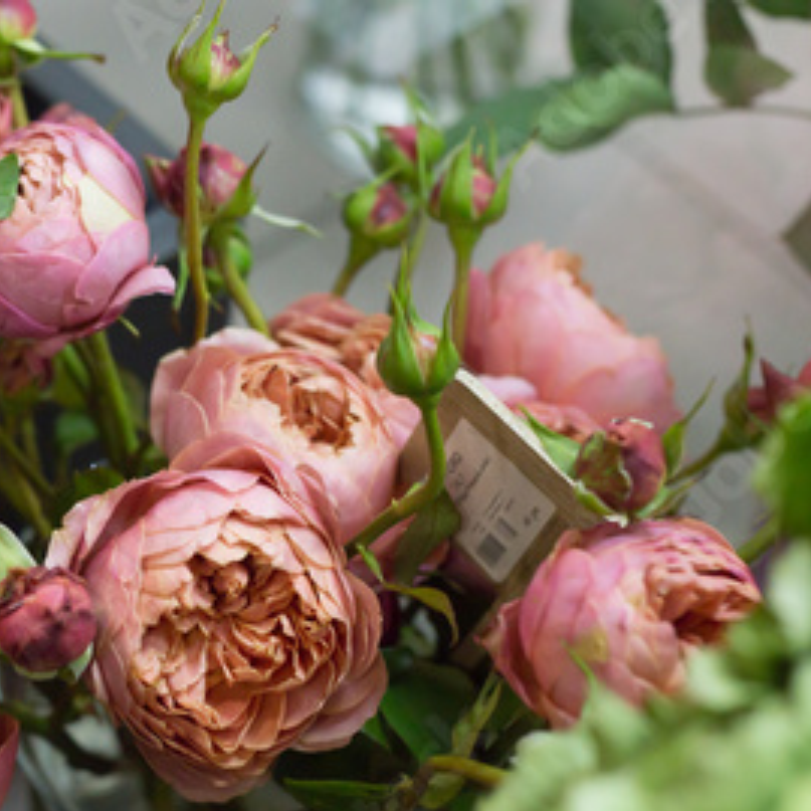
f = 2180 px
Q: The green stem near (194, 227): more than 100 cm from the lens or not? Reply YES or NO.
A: NO
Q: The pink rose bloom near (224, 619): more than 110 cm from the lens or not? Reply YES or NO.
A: NO
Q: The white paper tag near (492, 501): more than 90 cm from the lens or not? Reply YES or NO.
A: NO
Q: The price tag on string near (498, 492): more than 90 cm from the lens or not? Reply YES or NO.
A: NO
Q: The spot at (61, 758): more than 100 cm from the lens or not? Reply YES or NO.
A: NO
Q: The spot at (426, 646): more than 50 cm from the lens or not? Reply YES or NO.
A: YES
